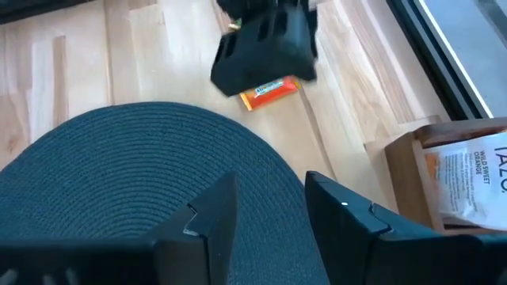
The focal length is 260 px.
How much further along its pointing direction must the tool tip go to reach the level of the orange-red tea packet seen at [269, 92]? Say it as you would aloud. nineteen centimetres
